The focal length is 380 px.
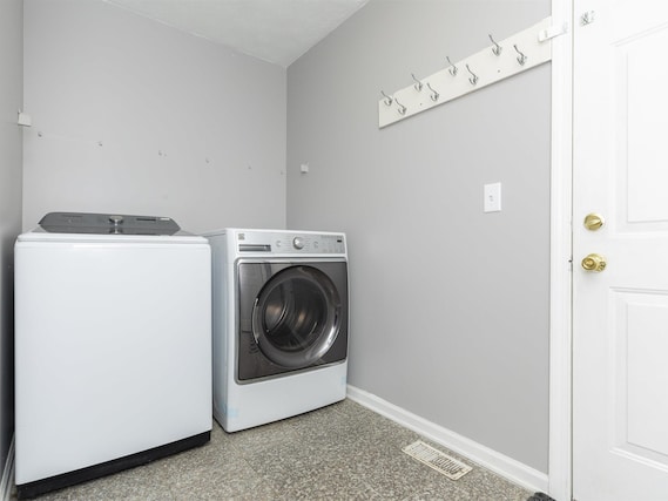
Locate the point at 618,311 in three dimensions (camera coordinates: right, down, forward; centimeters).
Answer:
(94, 20, 124)

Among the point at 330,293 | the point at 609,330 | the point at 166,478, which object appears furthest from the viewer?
the point at 330,293

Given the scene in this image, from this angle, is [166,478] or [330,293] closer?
[166,478]

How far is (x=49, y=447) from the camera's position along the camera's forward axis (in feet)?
4.53

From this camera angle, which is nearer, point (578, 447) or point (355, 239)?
point (578, 447)

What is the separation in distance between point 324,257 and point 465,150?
0.90m

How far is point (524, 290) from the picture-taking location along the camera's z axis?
1461 millimetres

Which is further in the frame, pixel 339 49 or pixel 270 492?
pixel 339 49

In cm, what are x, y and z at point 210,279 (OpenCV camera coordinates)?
(-58, 14, 178)

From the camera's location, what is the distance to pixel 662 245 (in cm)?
116

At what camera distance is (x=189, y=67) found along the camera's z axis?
2498 mm

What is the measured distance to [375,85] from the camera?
2139mm

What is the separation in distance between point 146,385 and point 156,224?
2.53 feet

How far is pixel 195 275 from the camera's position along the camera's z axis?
5.55 feet

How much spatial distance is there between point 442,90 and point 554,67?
0.50m

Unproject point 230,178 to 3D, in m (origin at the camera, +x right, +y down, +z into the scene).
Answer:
(-0.73, -0.51, 2.66)

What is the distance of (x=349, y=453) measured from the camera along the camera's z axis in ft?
5.46

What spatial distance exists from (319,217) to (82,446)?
1.71 metres

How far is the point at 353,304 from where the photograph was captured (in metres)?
2.28

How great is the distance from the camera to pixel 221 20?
7.72ft

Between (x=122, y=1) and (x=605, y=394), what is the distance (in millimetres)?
3042

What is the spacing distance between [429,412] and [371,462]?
400 mm

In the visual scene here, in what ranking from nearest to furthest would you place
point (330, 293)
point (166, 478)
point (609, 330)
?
point (609, 330) → point (166, 478) → point (330, 293)
